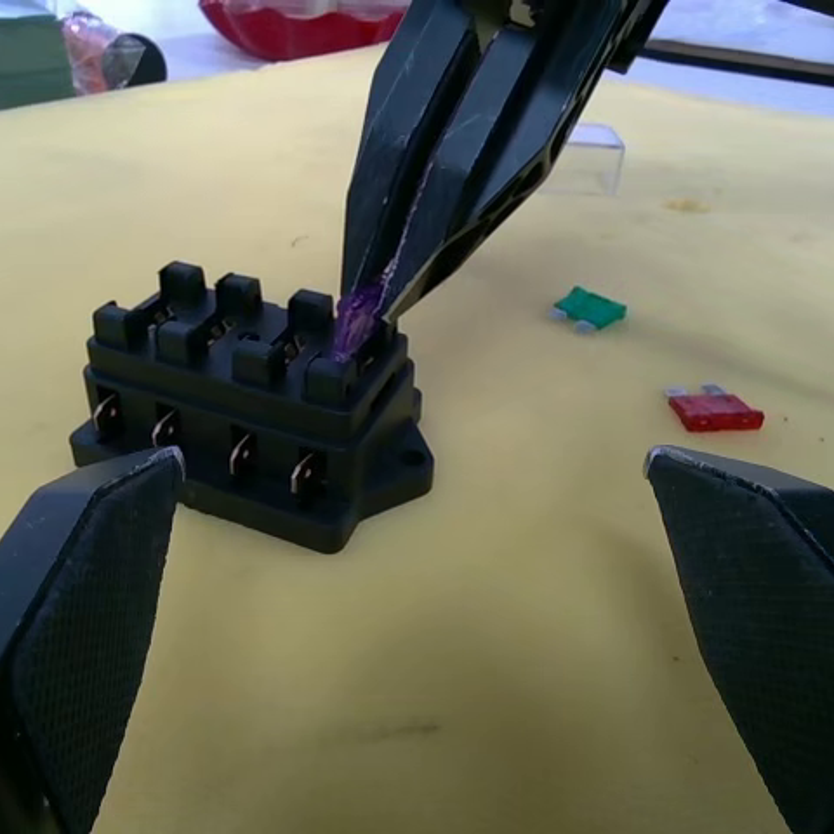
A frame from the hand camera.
How far away does the red fuse located at 711,409 sit from the point where this was shot? Reply in plain English.

16.9 cm or so.

Determine whether the green fuse located at 591,311 is wider than 0.7 cm. Answer yes or no.

Yes

Which of the black fuse box located at 303,443 or the green fuse located at 591,311 is the shorter distance from the camera? Reply in plain English.

The black fuse box is in front.

